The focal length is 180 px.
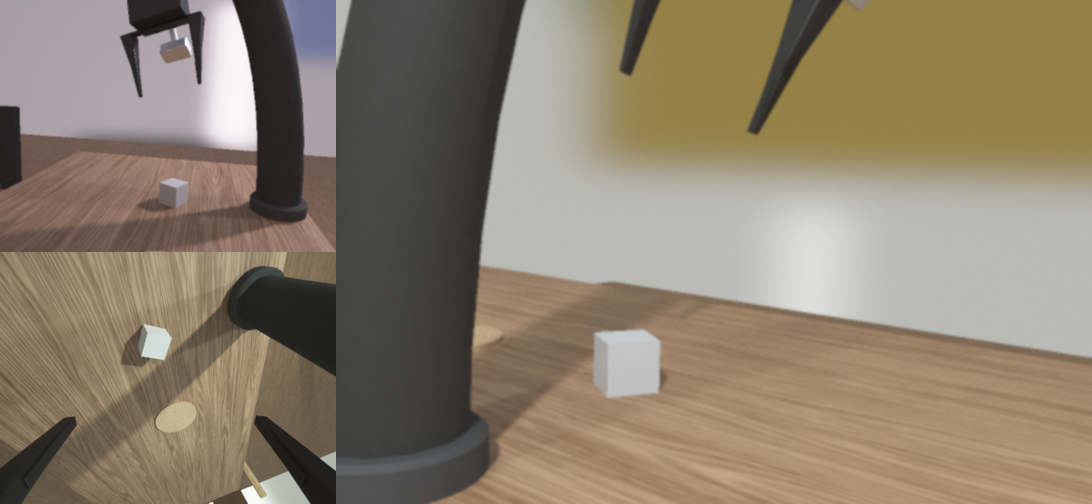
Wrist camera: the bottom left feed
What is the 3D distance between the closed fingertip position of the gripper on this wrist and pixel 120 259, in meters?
0.200

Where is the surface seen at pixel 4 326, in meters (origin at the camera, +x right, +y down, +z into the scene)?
(-0.197, -0.062, 0.213)

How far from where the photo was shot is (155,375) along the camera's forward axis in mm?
316

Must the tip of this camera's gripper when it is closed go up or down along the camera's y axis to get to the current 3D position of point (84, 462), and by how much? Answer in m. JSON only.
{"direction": "down", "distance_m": 0.171}

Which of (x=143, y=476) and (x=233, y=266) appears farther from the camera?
(x=143, y=476)

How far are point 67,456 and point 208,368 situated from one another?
351 millimetres

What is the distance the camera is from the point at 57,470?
394mm

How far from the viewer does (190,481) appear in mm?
631

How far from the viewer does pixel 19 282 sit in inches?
7.59

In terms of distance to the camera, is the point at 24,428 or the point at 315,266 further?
the point at 315,266

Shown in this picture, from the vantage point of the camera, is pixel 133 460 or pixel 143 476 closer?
pixel 133 460

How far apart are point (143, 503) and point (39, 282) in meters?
0.705

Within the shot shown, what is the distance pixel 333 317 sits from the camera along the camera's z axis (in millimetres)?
144

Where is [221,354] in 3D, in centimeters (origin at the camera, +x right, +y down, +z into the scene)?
(10.1, -4.5, 32.9)

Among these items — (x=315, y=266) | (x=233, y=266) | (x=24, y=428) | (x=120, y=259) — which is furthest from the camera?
(x=315, y=266)

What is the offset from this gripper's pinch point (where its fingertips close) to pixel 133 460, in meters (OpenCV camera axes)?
(-0.089, 0.187, 0.350)

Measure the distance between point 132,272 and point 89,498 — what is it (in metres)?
0.586

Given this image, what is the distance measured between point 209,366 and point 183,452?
0.287 m

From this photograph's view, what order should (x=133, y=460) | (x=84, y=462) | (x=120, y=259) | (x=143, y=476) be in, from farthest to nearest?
1. (x=143, y=476)
2. (x=133, y=460)
3. (x=84, y=462)
4. (x=120, y=259)

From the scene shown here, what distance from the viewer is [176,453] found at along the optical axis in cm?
49.1

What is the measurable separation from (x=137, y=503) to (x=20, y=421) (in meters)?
0.510

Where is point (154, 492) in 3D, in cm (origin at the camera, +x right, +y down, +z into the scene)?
(-4.6, 39.4, 60.4)

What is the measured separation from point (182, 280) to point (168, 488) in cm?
64.2

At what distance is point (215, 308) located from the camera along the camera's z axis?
0.273m

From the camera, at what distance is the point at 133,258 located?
208 millimetres

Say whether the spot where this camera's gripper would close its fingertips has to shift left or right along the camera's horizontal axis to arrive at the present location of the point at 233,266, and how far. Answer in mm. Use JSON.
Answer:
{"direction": "right", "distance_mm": 92}

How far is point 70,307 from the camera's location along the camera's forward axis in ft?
0.721
